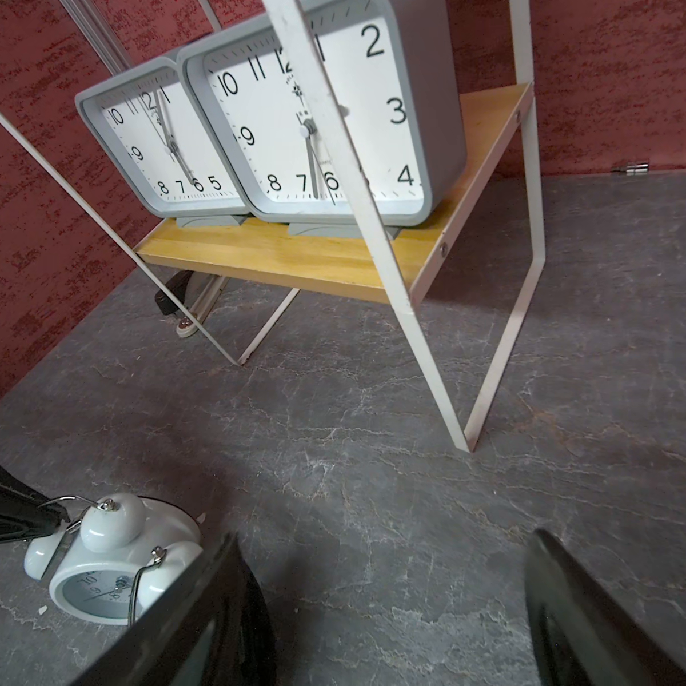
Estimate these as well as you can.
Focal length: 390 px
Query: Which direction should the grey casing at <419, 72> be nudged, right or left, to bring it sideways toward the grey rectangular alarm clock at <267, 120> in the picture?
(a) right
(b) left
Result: b
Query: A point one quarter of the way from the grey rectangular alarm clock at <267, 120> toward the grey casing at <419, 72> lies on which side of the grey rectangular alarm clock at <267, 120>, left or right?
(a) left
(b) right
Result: b
